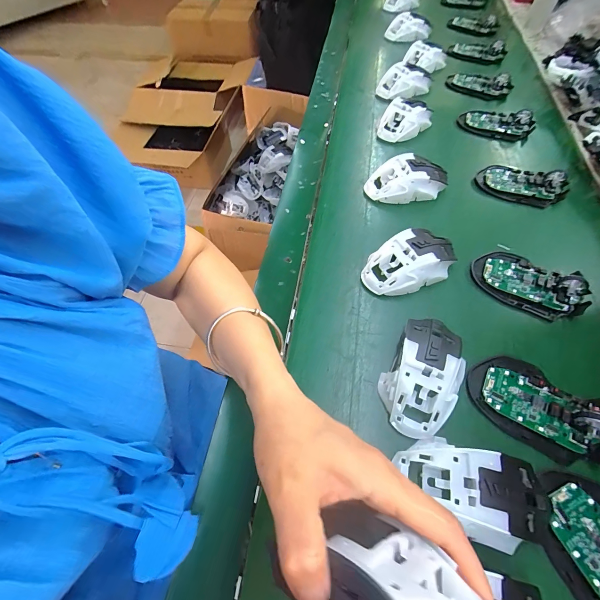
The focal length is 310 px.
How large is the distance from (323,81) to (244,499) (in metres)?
0.707

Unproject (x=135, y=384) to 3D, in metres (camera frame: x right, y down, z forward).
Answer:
(-0.119, 0.061, 0.221)

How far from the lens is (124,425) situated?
0.711 feet

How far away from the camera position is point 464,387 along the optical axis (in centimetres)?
29.6

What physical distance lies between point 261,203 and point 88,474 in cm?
87.3

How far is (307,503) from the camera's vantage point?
5.43 inches

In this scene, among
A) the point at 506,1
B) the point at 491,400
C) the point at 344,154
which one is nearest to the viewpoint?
the point at 491,400

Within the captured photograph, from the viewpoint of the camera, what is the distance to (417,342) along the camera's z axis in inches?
11.38

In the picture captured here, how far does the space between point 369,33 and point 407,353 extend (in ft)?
2.826

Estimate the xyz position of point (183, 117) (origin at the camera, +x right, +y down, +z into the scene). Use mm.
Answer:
(-645, -1011, 1697)

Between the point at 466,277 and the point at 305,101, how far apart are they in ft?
2.583

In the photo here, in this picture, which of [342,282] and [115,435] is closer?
[115,435]

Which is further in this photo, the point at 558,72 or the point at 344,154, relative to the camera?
the point at 558,72

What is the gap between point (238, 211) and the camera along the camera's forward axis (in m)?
0.898

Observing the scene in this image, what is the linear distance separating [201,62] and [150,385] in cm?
216.6

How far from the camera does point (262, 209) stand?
37.93 inches

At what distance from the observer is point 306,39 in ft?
3.329

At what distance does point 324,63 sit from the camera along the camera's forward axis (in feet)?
2.126

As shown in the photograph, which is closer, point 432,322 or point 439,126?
point 432,322

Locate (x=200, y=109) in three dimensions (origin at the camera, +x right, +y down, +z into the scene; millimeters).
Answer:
(-533, -1028, 1644)

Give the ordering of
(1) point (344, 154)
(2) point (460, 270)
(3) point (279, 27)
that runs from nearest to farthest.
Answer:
(2) point (460, 270) → (1) point (344, 154) → (3) point (279, 27)

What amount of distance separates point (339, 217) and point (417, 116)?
0.775 feet

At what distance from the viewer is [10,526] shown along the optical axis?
156 mm
